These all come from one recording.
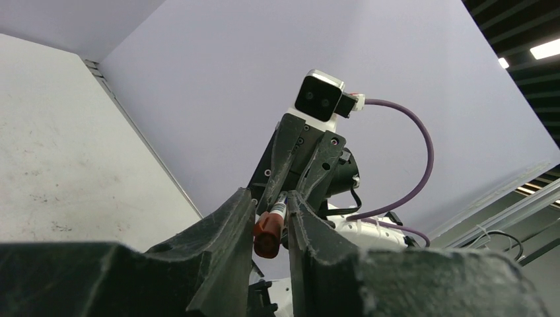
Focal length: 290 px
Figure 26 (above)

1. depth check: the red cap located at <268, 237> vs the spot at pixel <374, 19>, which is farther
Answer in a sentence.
Checking the red cap located at <268, 237> against the spot at pixel <374, 19>, the farther from the camera turns out to be the spot at pixel <374, 19>.
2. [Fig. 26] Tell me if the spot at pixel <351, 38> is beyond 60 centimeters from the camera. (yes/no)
Yes
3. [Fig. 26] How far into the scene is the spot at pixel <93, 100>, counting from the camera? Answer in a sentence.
The distance from the camera to the spot at pixel <93, 100> is 71.8 centimeters.
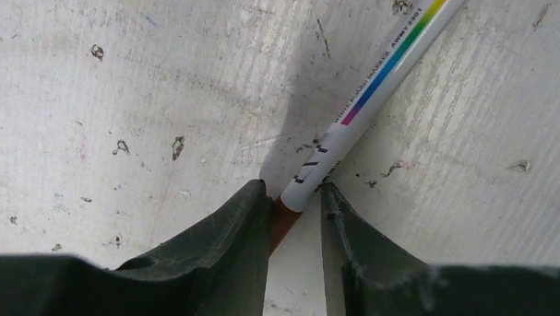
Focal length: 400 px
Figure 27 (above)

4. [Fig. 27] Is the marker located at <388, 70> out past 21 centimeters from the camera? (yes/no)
No
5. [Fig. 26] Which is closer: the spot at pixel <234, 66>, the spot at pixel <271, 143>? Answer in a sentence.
Checking the spot at pixel <234, 66> against the spot at pixel <271, 143>, the one with less depth is the spot at pixel <271, 143>.
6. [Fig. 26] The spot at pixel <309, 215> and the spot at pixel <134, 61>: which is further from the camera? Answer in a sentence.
Of the spot at pixel <309, 215> and the spot at pixel <134, 61>, the one sitting further away is the spot at pixel <134, 61>.
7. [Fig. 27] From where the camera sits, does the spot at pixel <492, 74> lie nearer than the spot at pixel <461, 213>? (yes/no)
Yes
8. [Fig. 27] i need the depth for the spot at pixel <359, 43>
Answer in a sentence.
The distance between the lens and the spot at pixel <359, 43> is 12.8 centimeters.
